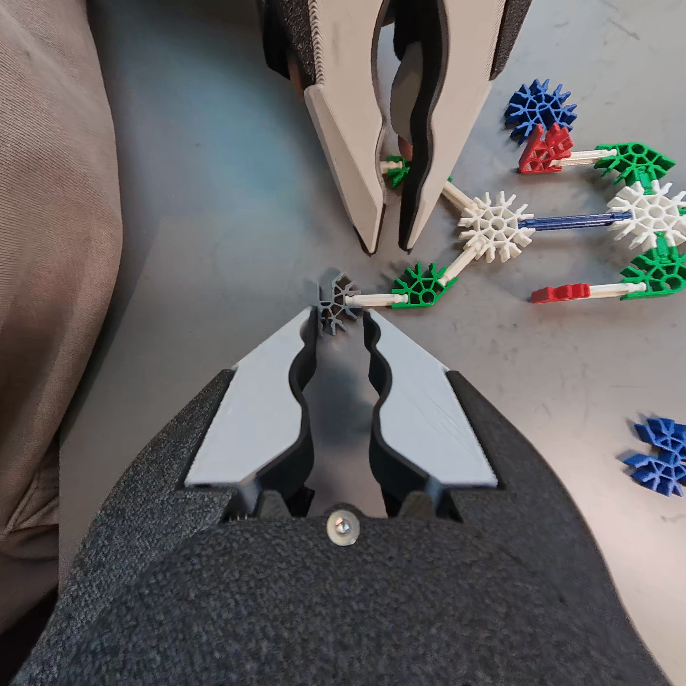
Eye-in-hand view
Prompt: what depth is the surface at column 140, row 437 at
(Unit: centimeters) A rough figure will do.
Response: 15

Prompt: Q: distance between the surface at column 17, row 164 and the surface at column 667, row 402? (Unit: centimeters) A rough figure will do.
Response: 31

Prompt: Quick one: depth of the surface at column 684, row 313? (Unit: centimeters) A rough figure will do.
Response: 16

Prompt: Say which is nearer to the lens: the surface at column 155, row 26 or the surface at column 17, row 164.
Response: surface at column 17, row 164

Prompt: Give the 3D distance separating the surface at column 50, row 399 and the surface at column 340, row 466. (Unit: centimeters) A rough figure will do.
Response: 14

